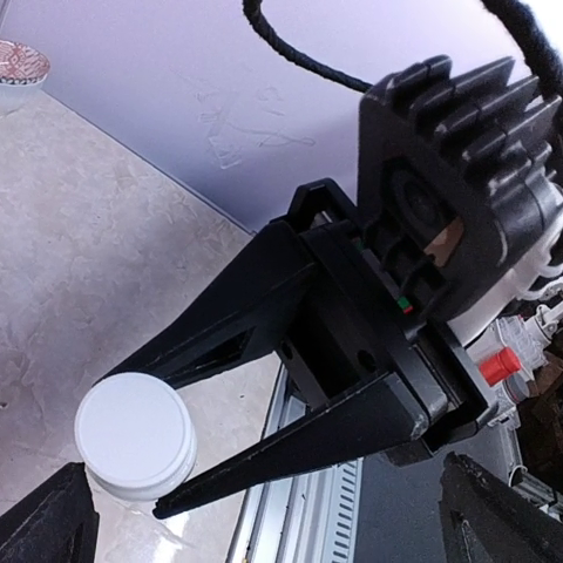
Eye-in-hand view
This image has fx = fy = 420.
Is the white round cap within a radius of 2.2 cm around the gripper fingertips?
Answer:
no
